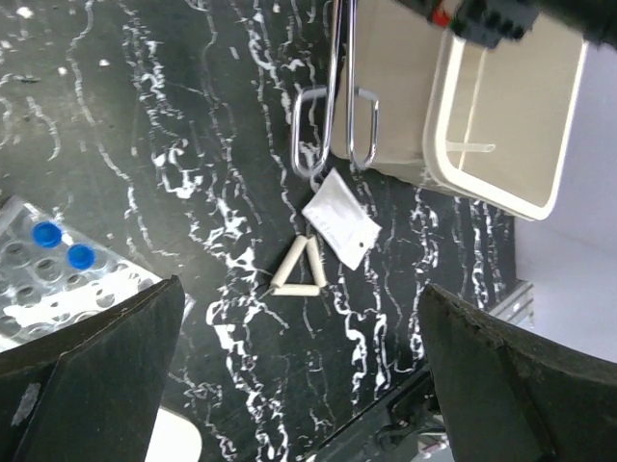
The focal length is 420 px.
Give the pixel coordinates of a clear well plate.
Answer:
(29, 273)

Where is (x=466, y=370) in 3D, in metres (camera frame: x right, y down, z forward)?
(0.039, 0.035, 0.103)

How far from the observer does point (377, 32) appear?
0.36 meters

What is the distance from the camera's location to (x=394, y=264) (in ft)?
1.65

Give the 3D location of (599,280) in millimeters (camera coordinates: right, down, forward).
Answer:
(458, 78, 653)

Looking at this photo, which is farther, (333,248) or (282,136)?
(333,248)

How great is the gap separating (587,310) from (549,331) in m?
0.09

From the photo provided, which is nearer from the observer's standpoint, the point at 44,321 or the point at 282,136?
the point at 44,321

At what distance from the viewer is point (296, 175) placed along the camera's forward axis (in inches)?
15.46

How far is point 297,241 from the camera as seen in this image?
396mm

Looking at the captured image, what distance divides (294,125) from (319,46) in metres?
0.08

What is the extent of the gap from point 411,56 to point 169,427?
1.145 ft

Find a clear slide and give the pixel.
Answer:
[341,218]

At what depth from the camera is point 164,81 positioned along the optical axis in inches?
12.02

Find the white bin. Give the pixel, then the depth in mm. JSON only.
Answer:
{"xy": [492, 106], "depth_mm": 469}

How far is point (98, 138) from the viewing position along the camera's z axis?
28.3 centimetres

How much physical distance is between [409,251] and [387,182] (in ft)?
0.32

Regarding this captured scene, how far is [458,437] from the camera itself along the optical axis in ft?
0.35

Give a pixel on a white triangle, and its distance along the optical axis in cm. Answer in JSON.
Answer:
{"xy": [300, 273], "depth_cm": 41.0}

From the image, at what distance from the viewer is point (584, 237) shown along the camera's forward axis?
0.65 m
